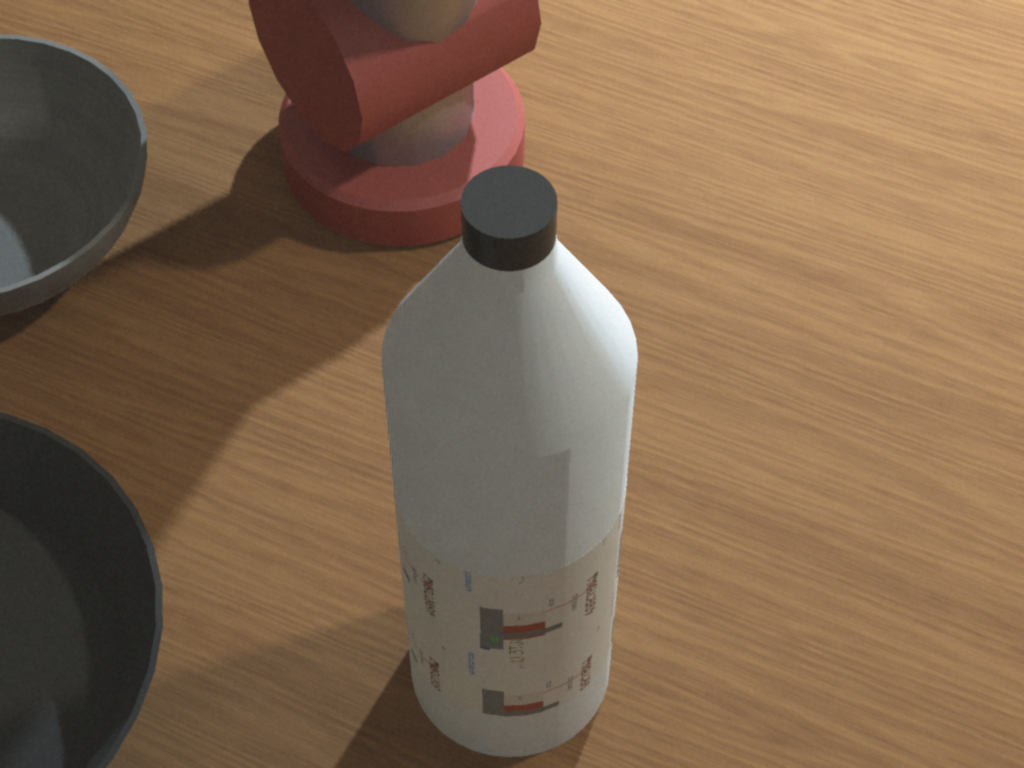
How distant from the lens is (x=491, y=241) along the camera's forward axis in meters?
0.571

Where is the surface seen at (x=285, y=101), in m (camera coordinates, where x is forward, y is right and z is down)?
(0.985, -0.120, -0.149)

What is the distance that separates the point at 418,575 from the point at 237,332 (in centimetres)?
26.8

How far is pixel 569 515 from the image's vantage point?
653 millimetres

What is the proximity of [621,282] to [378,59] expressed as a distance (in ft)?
0.582

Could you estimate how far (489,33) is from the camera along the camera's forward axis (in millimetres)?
900

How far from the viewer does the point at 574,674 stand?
760 millimetres

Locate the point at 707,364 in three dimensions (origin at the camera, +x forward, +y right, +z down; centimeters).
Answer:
(92.6, 9.7, -1.0)

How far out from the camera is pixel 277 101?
1031mm

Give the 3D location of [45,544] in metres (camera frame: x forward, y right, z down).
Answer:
(0.861, -0.215, 0.074)

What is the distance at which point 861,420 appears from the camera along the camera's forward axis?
0.906m

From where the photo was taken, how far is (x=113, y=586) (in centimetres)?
83.8

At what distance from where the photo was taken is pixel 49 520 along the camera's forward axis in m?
0.863

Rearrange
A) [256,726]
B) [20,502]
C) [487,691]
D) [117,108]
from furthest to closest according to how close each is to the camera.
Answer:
1. [117,108]
2. [20,502]
3. [256,726]
4. [487,691]

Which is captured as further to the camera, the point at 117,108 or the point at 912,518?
the point at 117,108

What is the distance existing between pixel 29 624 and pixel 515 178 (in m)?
0.376

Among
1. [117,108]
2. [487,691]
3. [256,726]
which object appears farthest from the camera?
[117,108]

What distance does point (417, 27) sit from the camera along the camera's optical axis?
34.04 inches

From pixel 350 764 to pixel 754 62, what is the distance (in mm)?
471

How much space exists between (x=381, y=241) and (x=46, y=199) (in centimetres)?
18.1

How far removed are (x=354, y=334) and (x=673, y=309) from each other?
0.162m

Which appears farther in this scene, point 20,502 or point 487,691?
point 20,502

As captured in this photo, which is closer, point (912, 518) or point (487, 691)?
point (487, 691)
